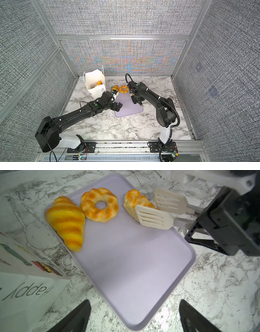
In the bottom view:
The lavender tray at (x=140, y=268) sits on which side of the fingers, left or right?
right

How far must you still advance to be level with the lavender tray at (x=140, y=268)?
13.8cm

